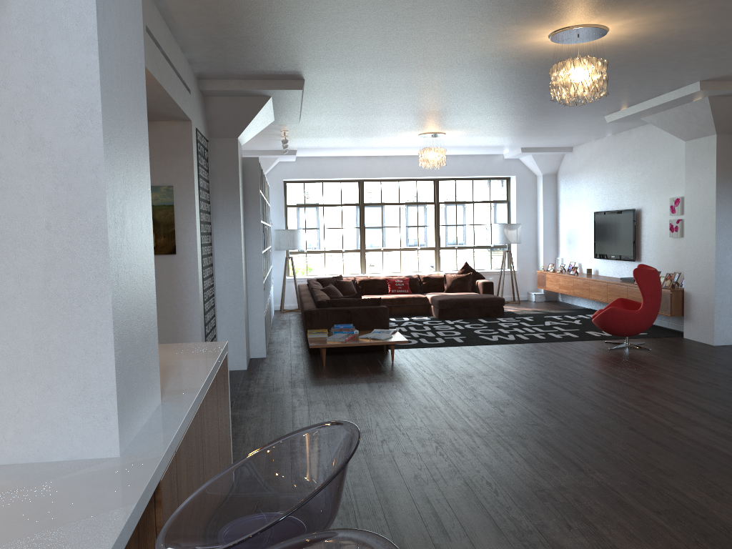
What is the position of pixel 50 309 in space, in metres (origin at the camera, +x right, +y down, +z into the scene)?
(-0.88, 0.10, 1.78)

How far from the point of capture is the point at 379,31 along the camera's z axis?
4774 mm

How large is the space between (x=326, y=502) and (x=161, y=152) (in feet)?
15.7

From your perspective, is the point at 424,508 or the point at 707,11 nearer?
the point at 424,508

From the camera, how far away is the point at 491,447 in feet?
14.2

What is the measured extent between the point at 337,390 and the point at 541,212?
26.7 feet

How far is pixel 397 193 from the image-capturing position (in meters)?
13.0

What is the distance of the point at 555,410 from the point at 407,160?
325 inches

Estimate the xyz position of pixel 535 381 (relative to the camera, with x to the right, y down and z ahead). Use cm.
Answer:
(165, 104, 615)

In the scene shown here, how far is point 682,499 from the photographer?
11.3 feet

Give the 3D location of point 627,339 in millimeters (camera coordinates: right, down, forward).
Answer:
(3213, 804, 7795)

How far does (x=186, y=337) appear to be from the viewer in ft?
18.6

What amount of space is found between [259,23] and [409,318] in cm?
692

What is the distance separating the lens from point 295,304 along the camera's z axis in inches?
494

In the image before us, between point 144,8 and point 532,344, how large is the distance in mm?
6085

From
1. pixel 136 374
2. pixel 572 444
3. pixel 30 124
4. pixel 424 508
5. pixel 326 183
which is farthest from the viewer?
pixel 326 183

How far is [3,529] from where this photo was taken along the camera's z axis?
1.39 meters

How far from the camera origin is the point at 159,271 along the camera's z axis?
561 cm

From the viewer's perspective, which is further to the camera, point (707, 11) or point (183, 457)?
point (707, 11)

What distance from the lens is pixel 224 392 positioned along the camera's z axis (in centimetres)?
349

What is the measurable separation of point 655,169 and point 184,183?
699 cm

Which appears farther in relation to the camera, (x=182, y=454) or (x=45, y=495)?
(x=182, y=454)

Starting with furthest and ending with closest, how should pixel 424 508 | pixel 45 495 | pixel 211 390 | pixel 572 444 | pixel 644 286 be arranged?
pixel 644 286
pixel 572 444
pixel 424 508
pixel 211 390
pixel 45 495
